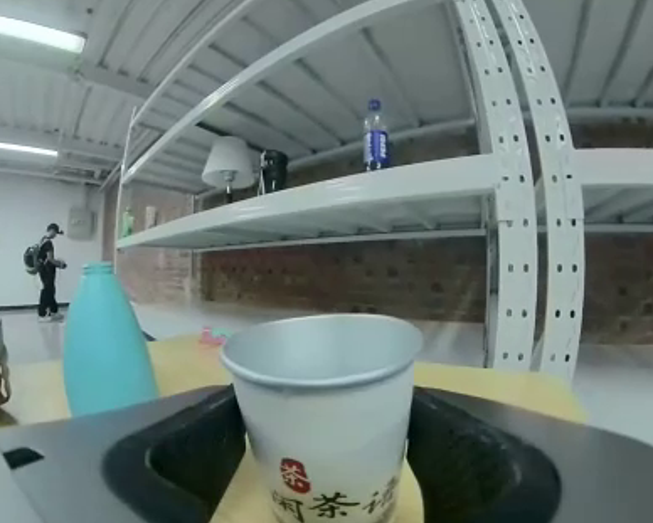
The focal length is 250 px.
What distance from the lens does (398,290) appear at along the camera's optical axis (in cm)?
103.3

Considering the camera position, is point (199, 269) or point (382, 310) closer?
point (382, 310)

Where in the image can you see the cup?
(320, 424)

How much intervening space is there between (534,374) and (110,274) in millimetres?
477

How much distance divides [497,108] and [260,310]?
128.0cm

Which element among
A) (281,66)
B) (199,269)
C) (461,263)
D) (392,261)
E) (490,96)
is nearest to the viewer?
(490,96)

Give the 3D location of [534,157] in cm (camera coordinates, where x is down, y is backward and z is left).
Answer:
(-15.1, -29.0, -29.8)

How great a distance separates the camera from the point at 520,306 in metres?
0.280

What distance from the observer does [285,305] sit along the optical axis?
4.543 ft

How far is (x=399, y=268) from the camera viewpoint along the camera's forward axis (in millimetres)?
1029

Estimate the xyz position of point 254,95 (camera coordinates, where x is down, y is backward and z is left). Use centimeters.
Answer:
(-55.7, -74.8, 23.9)

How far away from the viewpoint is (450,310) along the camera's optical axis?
2.976 feet

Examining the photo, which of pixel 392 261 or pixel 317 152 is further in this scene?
pixel 317 152

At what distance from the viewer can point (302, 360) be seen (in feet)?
0.341

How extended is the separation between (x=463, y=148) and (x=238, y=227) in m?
0.885

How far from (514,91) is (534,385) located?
394 millimetres

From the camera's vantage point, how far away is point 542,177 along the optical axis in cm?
26.9

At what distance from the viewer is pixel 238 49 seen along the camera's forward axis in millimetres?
905
